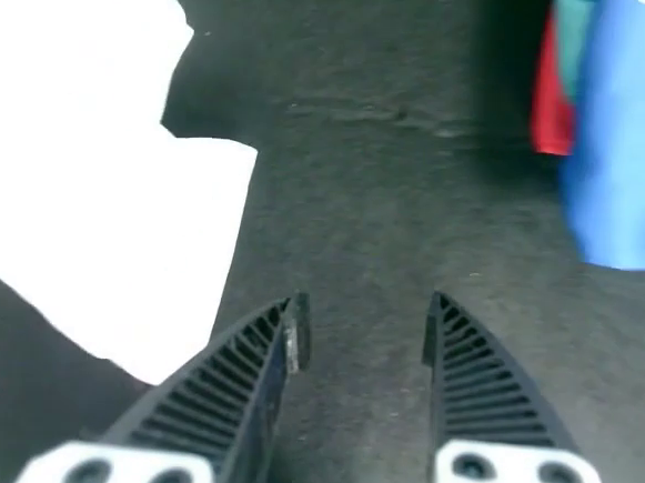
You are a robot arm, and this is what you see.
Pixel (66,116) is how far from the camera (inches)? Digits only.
9.6
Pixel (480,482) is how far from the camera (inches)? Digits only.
2.9
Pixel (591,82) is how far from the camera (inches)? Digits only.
7.1
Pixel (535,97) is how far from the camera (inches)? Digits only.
9.2
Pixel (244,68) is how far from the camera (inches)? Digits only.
9.6
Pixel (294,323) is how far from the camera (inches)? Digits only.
5.0
